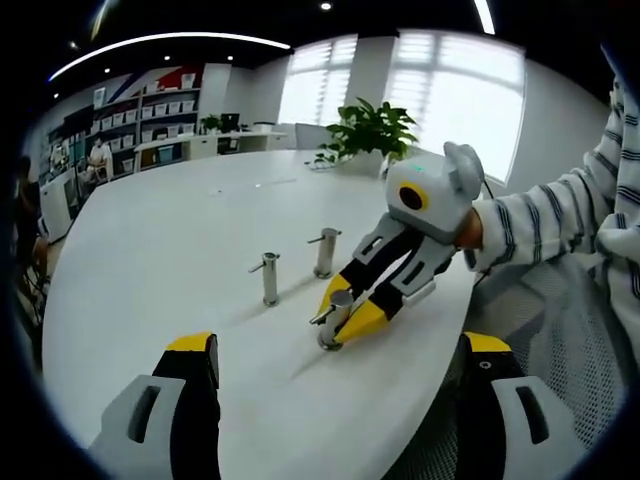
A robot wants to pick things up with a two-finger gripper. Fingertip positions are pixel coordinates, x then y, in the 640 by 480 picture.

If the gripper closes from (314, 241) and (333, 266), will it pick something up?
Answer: Yes

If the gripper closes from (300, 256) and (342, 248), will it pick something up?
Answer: Yes

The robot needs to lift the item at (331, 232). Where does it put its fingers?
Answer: [[315, 247], [335, 258]]

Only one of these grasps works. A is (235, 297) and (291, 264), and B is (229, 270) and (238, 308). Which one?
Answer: A

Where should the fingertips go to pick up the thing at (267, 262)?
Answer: [[237, 276], [296, 283]]

